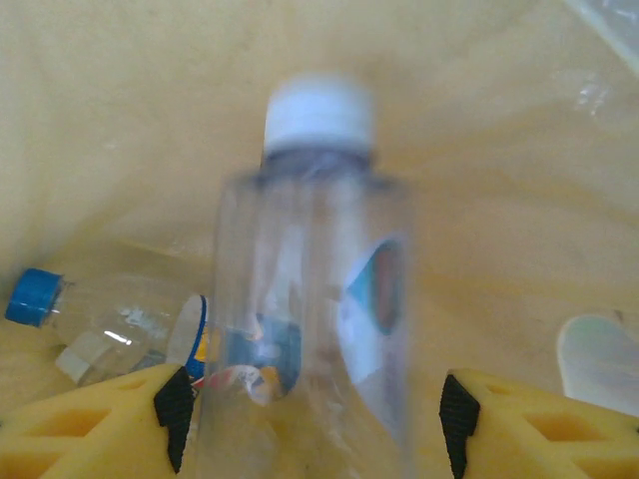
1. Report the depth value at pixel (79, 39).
Maybe 0.124 metres.
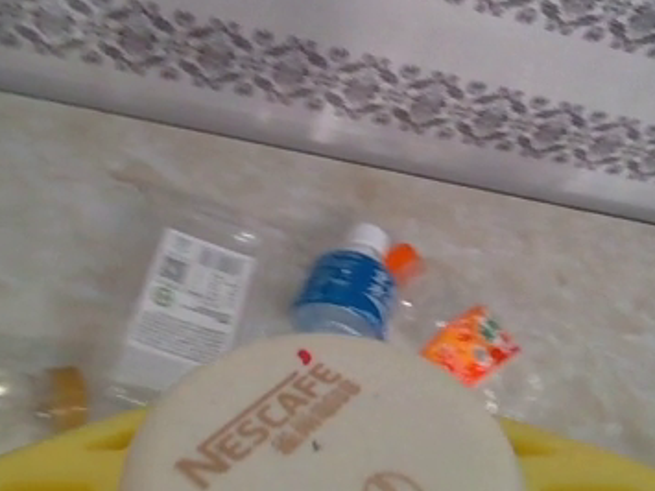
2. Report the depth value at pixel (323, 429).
Maybe 0.069 metres.
